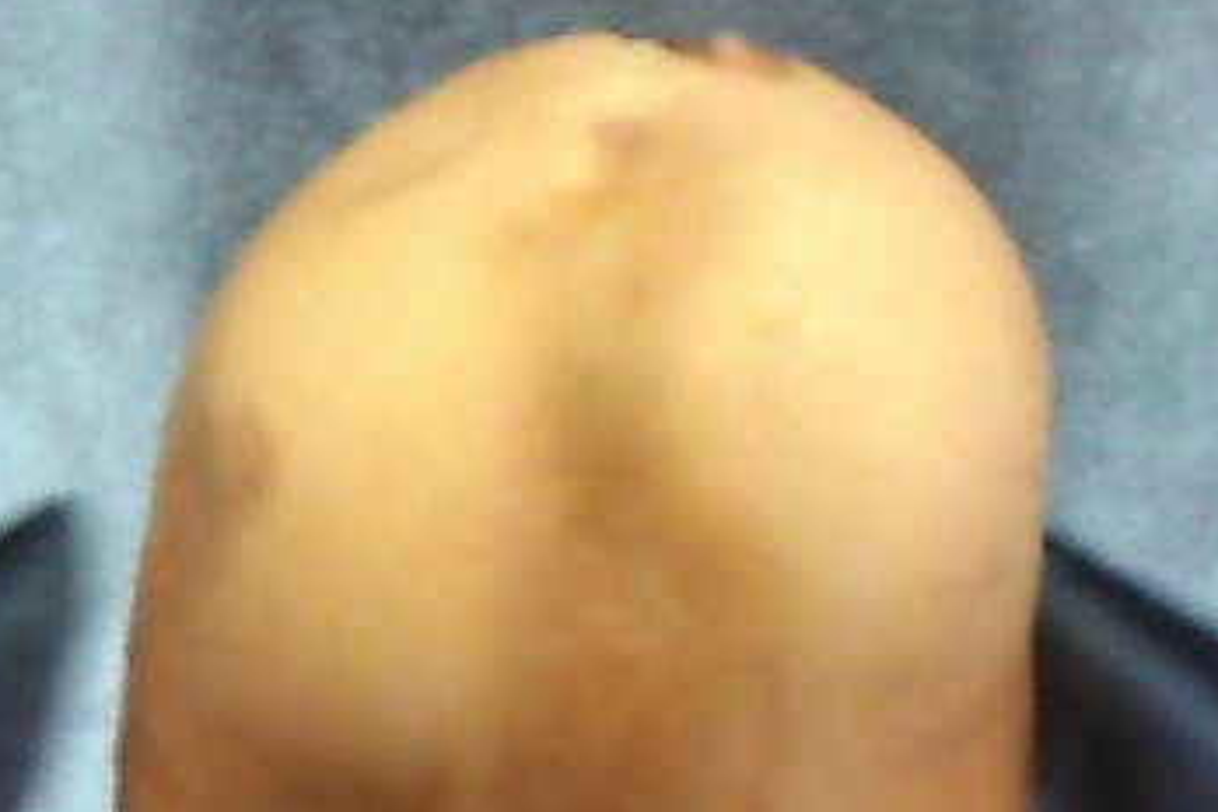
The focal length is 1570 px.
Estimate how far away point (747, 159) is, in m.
0.096
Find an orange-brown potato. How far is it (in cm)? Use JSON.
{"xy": [593, 516], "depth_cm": 8.7}
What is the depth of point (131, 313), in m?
0.151
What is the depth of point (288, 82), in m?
0.146
